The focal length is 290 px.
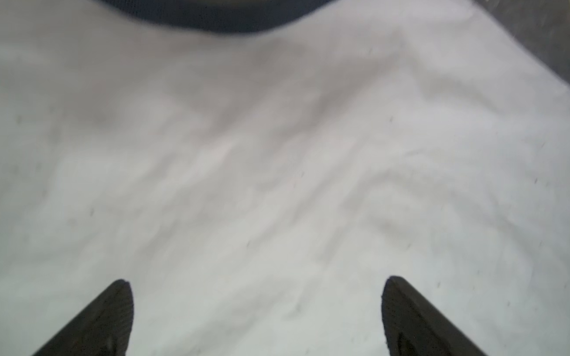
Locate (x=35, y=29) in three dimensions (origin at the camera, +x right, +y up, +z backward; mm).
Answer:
(-124, 68, -126)

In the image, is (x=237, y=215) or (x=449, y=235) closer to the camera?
(x=237, y=215)

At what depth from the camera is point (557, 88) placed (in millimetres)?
265

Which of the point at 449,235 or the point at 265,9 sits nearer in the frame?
the point at 265,9

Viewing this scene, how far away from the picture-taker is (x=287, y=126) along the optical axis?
18.5 centimetres

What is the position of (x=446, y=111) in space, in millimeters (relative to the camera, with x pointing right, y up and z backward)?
(120, 48, -227)

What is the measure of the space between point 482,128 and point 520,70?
5.5cm

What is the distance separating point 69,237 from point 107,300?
104 millimetres

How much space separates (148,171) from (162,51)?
0.06 metres

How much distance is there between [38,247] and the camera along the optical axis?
153mm

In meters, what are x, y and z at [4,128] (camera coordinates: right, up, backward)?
(-0.141, 0.023, -0.133)

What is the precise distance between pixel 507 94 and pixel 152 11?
0.27 m

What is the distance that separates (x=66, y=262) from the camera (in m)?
0.16

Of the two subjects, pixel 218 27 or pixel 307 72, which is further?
pixel 307 72

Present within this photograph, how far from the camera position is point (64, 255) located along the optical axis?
0.16 m

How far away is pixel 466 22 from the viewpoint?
0.21 m

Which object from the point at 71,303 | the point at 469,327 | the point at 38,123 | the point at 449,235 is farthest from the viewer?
the point at 469,327

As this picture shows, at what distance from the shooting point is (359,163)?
210 millimetres

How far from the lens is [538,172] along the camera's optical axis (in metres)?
0.28

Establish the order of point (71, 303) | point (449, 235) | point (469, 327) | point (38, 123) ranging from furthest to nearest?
point (469, 327) > point (449, 235) > point (71, 303) > point (38, 123)

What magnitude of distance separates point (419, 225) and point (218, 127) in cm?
17.1

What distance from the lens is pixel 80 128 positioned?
0.474 feet

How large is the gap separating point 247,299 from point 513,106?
0.25 m
